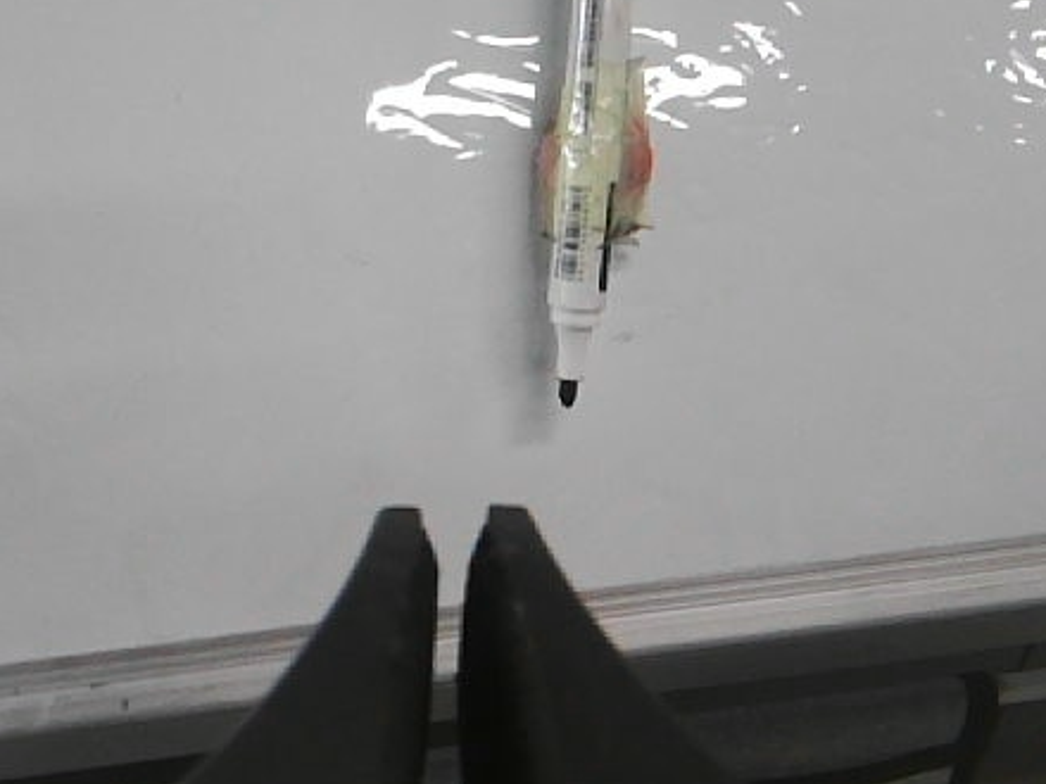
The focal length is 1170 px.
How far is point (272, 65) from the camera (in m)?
0.29
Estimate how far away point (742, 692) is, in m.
0.40
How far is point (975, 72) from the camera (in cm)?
31.8
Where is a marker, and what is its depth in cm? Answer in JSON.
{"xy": [590, 117], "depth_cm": 28.0}
